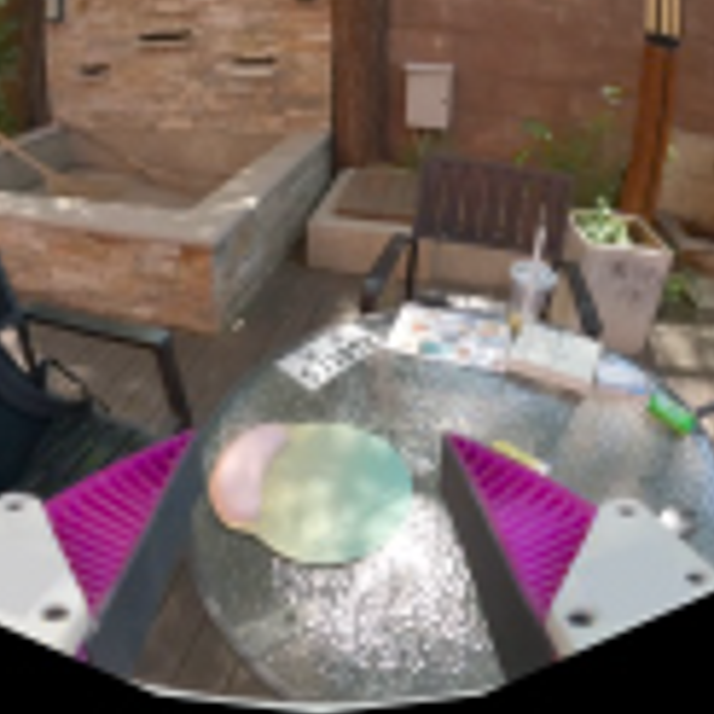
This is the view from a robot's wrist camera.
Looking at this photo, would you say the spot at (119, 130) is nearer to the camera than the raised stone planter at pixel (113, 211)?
no
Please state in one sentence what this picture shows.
The picture shows a gripper with magenta ribbed fingers positioned over a round glass table on an outdoor patio.
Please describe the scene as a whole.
A round, textured glass table stands on a patio with a wooden-looking floor, holding a pastel-coloured flat item, several papers and a clear cup with a straw. Dark chairs are placed around the table, and a magenta-fingered gripper extends into the foreground. Behind them are low stone structures, a planter with greenery and a brown wall.
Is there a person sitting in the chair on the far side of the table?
No, that chair is unoccupied.
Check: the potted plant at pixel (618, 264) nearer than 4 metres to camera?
yes
